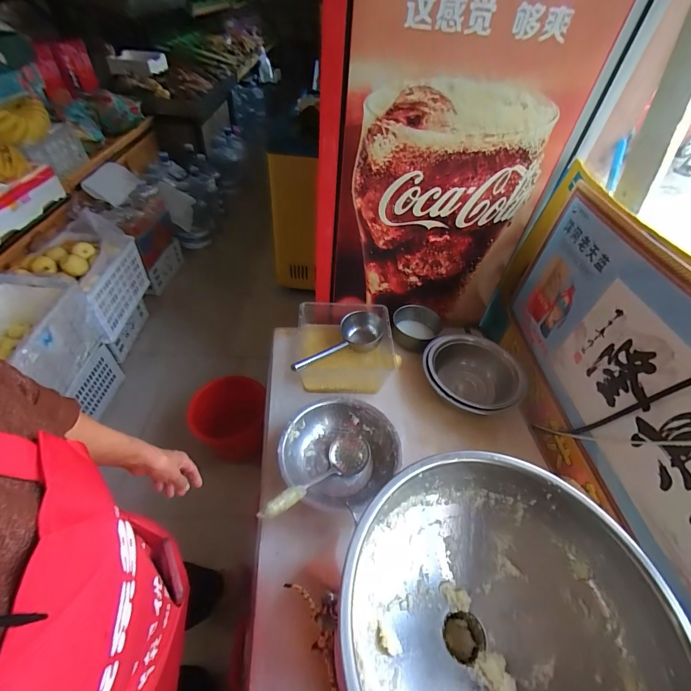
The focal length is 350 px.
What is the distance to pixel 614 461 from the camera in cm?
84.5

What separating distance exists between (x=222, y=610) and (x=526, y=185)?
1570 mm

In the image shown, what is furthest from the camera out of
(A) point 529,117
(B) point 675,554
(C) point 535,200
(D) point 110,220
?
(D) point 110,220

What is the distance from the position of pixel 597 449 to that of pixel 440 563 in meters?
0.757

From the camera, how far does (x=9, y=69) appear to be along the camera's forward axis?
1.660 metres

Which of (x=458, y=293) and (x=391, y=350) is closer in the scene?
(x=391, y=350)

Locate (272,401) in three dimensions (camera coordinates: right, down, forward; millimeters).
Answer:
(-221, 170, 1065)

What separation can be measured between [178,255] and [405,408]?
1.978 m

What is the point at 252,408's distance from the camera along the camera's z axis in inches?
52.15

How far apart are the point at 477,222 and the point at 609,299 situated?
427 mm

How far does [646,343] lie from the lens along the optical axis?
2.586 feet

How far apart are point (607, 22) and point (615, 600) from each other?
1.144 metres

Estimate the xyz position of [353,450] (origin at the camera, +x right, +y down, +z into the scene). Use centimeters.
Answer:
(2.2, 29.2, 97.2)

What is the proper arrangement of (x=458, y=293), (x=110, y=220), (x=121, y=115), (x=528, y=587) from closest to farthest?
(x=528, y=587) → (x=458, y=293) → (x=110, y=220) → (x=121, y=115)

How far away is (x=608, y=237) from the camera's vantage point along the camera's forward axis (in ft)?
2.908

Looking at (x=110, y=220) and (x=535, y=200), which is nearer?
(x=535, y=200)

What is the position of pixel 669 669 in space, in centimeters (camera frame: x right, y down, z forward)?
(24.1, 24.1, 26.0)

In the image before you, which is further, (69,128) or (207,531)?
(69,128)

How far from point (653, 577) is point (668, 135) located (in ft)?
3.661

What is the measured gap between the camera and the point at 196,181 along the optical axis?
234.4 cm

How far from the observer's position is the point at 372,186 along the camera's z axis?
1.012 meters

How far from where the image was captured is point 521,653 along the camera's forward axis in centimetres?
32.1

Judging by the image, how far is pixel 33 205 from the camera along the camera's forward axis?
144.9 centimetres
